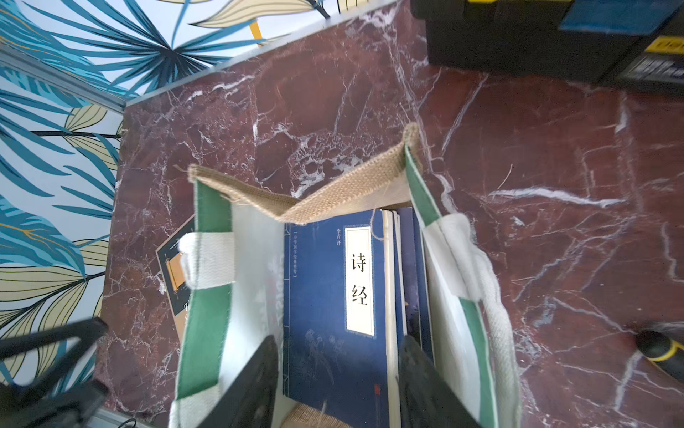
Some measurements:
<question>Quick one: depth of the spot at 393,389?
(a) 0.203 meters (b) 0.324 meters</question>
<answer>(a)</answer>
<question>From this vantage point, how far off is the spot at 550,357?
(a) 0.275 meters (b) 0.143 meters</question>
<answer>(a)</answer>
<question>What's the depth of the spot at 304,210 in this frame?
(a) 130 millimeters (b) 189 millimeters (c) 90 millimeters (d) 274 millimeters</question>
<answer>(b)</answer>
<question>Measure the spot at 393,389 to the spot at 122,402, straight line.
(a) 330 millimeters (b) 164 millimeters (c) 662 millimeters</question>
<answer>(c)</answer>
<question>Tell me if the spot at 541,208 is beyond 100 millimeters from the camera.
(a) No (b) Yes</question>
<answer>(b)</answer>
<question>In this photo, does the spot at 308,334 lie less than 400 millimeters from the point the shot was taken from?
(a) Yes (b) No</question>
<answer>(a)</answer>
